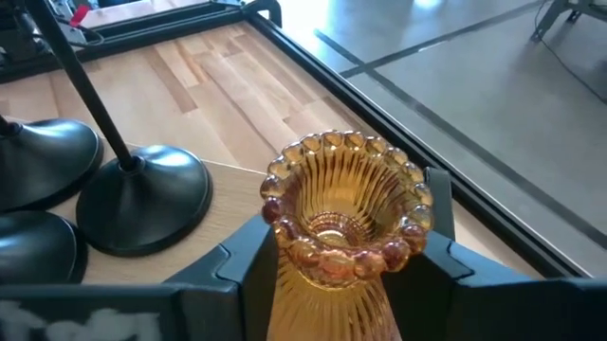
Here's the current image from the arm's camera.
Please give distance of the point at (455,84) from the point at (281,271).
1. 86.0 in 2. 166.0 in 3. 44.6 in
1

Given the point at (174,191) and the point at (545,258), return the one farther from the camera.
1. the point at (174,191) 2. the point at (545,258)
2

What is the depth value of the point at (317,80)?
1. 68.9 in 2. 129.6 in 3. 19.4 in 4. 36.6 in
3

Need the camera-distance difference: the point at (455,84) minus the point at (546,267).
1. 21.3 in 2. 65.4 in 3. 37.3 in
2

How far into the scene is the point at (281,271), counting from the camera?
1. 1.7 in 2. 2.5 in 3. 3.8 in
3

Depth to the point at (46,180), please.
1. 6.4 in 2. 3.6 in 3. 2.1 in
1

